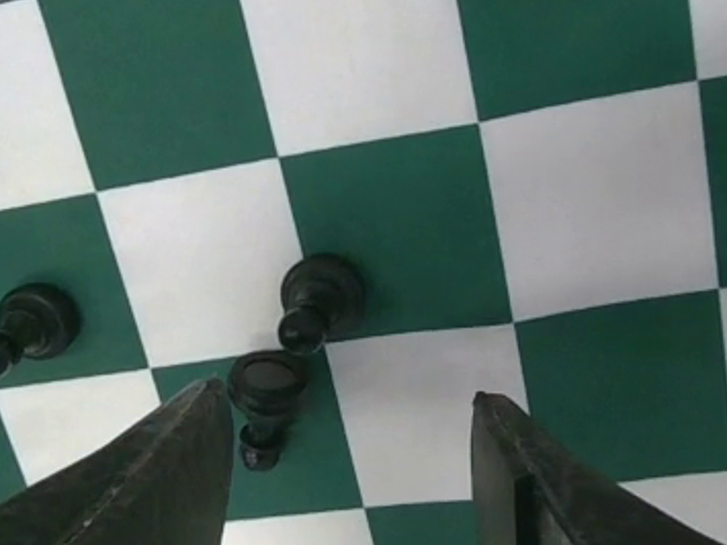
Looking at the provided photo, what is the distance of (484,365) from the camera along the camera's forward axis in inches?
6.55

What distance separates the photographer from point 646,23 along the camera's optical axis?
144mm

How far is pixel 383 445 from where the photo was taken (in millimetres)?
176

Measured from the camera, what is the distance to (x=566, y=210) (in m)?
0.155

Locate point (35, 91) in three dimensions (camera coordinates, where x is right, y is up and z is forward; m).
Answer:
(-0.061, 0.034, 0.166)

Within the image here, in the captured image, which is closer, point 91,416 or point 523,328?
point 523,328

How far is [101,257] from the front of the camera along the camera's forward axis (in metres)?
0.174

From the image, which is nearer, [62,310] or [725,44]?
[725,44]

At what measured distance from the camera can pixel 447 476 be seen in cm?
17.5

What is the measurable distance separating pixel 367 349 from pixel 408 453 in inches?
0.93

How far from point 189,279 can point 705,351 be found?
9.8cm

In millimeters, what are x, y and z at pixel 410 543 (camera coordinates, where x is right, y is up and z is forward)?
(10, -57, 182)

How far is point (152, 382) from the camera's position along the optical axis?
0.591 ft

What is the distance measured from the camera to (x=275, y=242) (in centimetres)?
16.7

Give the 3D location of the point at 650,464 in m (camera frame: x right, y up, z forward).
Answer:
(0.055, -0.037, 0.167)

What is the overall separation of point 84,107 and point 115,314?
4.1 centimetres

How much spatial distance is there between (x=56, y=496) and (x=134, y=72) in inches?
3.54

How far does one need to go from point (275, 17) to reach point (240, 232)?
0.040m

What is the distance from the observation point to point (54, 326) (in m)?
0.174
